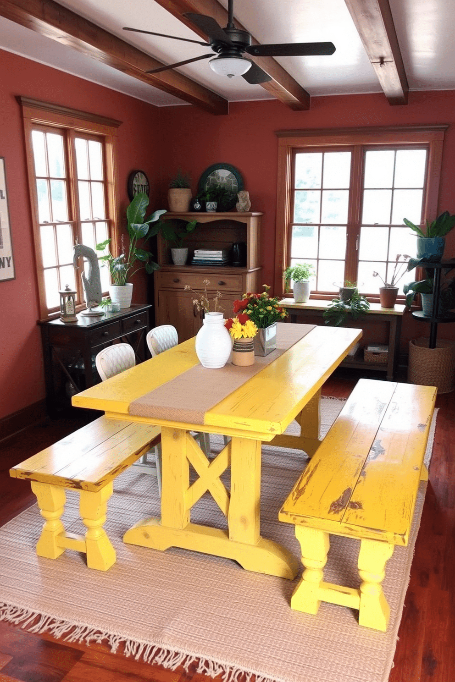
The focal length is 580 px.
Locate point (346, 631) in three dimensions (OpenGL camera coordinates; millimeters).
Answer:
(465, -1131, -2256)

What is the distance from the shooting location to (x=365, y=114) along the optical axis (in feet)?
17.2

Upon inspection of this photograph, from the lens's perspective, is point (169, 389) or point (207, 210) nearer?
point (169, 389)

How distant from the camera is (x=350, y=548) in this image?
110 inches

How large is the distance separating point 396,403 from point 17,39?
127 inches

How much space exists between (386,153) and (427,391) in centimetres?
271

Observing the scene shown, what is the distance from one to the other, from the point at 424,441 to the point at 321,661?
1.17 metres

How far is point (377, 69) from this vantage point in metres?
3.85

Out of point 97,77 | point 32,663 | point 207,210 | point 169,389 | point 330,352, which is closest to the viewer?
point 32,663

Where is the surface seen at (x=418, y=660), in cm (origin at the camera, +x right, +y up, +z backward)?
(71, -118, -213)

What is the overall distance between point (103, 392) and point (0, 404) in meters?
1.77

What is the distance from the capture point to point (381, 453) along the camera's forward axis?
2.71 m

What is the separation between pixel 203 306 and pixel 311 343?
82 centimetres

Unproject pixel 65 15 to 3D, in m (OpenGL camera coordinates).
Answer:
(-0.87, 1.76, -3.13)

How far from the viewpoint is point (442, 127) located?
5008mm

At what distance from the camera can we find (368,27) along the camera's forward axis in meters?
2.96

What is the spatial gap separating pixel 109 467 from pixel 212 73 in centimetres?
335

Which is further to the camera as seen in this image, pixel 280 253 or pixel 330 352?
pixel 280 253

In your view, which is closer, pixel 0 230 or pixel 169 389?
pixel 169 389

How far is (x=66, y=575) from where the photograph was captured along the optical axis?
2.60 metres

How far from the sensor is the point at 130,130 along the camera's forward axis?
542 centimetres

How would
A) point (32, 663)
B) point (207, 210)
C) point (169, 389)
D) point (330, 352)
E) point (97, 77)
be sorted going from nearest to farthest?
1. point (32, 663)
2. point (169, 389)
3. point (330, 352)
4. point (97, 77)
5. point (207, 210)

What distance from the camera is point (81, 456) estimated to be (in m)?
2.71
